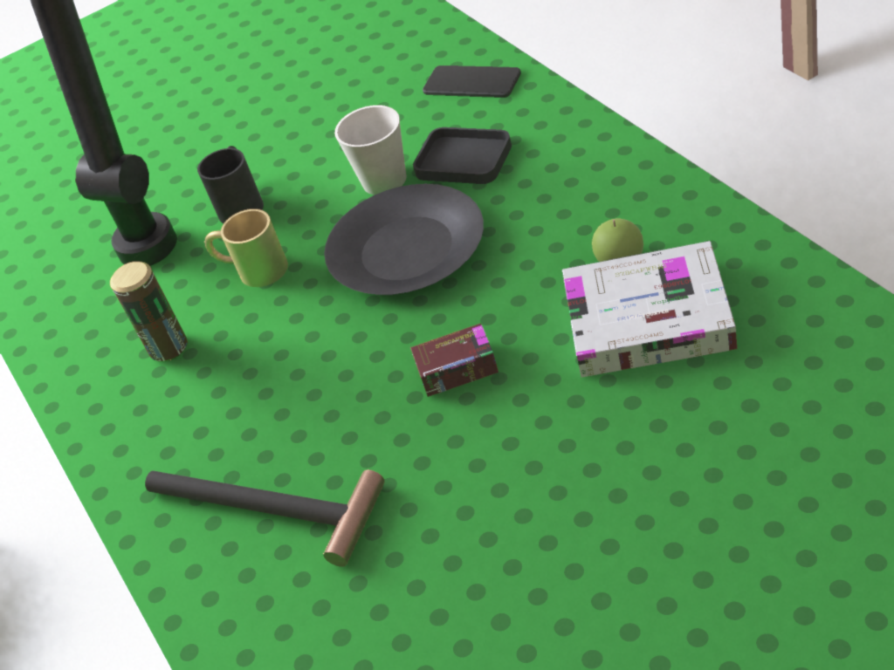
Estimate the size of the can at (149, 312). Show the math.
Physical size ≈ 13.8 cm
Edge pixels: (125, 265), (173, 358)
Size in the image = √((173 - 125)² + (358 - 265)²) = 105 px
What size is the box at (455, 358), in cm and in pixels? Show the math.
Physical size ≈ 8.7 cm
Edge pixels: (419, 371), (490, 347)
Size in the image = √((490 - 419)² + (371 - 347)²) = 75 px
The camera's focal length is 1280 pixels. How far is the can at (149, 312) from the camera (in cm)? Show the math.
Distance from the camera = focal length · physical size / size in the image = 1280 · 13.8 / 105 = 168.2 cm
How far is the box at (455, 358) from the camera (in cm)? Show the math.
Distance from the camera = focal length · physical size / size in the image = 1280 · 8.7 / 75 = 148.5 cm
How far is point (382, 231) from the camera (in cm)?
173.1
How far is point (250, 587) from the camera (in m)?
1.368
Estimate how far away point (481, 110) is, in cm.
188.4
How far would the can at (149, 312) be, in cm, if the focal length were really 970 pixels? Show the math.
Distance from the camera = focal length · physical size / size in the image = 970 · 13.8 / 105 = 127.5 cm
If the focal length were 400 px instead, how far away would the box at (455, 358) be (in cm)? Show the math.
Distance from the camera = focal length · physical size / size in the image = 400 · 8.7 / 75 = 46.4 cm
